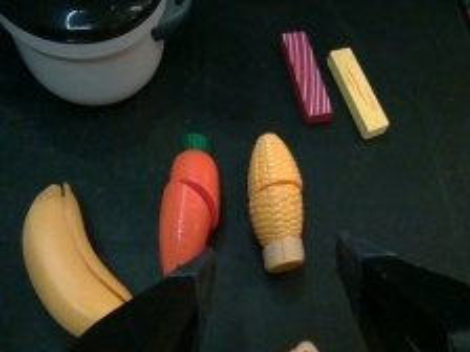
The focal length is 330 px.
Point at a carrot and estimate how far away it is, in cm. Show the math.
Position in the image: (191, 200)
Edges: (162, 204), (219, 204)
Apparent span = 219 - 162 = 57 px
Physical span ≈ 3.7 cm
Depth = focal length · physical span / apparent span = 330 · 3.7 / 57 = 21.4 cm
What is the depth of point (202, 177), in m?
0.22
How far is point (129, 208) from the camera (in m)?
0.23
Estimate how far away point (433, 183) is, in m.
0.31
